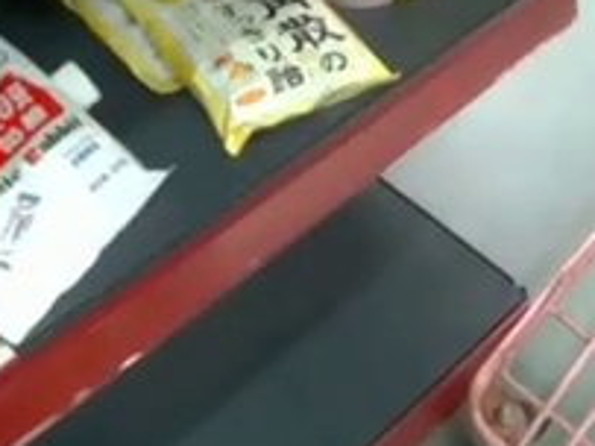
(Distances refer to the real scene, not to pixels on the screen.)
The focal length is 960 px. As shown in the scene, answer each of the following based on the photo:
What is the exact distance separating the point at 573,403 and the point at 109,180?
24.14 inches

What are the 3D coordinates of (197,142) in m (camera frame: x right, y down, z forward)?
(-0.061, -0.049, 0.584)

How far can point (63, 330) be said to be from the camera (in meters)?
0.51

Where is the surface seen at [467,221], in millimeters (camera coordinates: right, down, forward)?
(201, -2, 1140)

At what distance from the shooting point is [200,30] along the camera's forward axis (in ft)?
2.00

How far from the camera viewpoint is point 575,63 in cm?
130.6

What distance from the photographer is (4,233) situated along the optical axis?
0.51m

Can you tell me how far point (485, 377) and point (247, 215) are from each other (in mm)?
408

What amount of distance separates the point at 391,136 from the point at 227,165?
0.12 meters

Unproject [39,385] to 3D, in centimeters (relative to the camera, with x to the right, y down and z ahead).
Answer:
(-13.5, 8.5, 50.7)

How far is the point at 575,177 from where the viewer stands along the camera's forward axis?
1191 mm

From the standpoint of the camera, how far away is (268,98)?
1.919 feet

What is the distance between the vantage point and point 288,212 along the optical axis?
586 millimetres

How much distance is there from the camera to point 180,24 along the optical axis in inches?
24.15

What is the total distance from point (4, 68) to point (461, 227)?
0.69 metres

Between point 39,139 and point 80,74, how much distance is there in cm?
6.6

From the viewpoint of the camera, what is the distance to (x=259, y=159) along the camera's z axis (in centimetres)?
57.9
